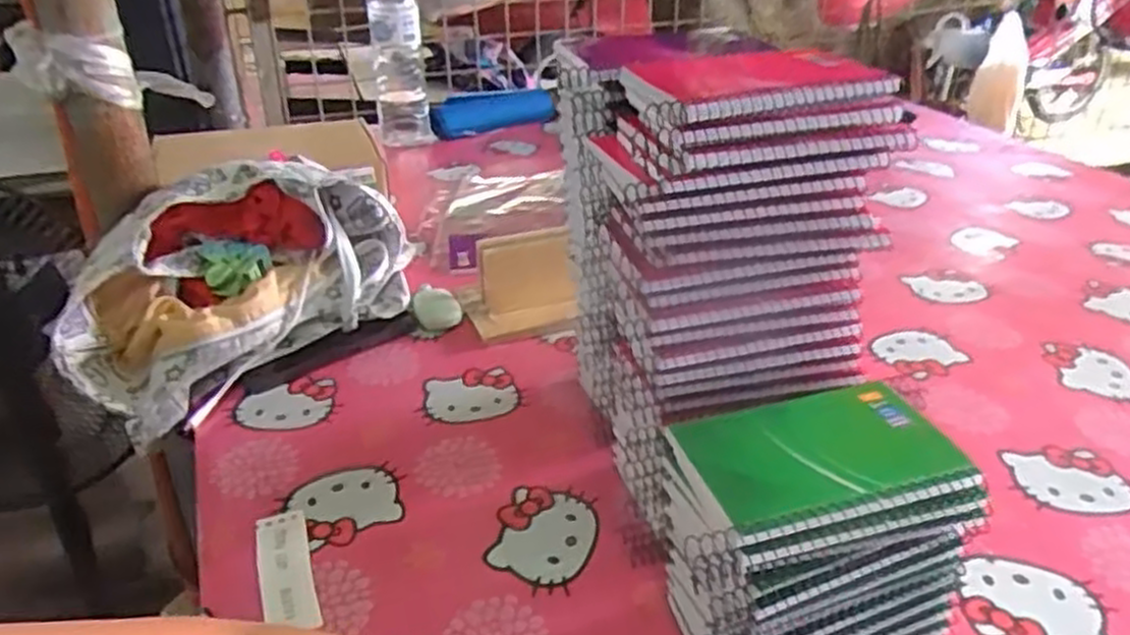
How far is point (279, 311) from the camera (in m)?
0.656
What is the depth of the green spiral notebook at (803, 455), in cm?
40.7
